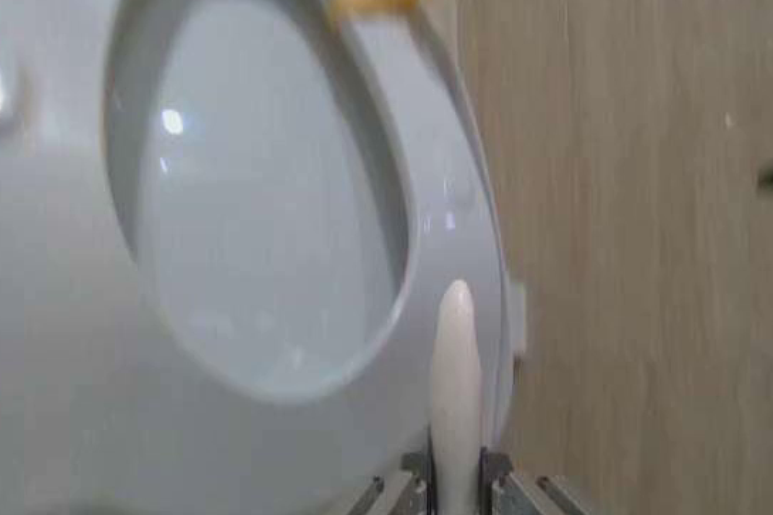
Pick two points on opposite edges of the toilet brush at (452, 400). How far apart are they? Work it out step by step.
Actual size ≈ 2.0 cm
Edge pixels: (430, 400), (481, 400)
Size in the image = 481 − 430 = 51 px
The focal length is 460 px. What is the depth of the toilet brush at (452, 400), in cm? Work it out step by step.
Distance from the camera = focal length × actual size ÷ size in the image = 460 × 2.0 ÷ 51 = 18.0 cm
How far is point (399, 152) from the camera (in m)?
0.380
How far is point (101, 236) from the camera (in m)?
0.230
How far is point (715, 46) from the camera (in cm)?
54.7
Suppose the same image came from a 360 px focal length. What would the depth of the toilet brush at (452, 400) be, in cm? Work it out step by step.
Distance from the camera = focal length × actual size ÷ size in the image = 360 × 2.0 ÷ 51 = 14.1 cm
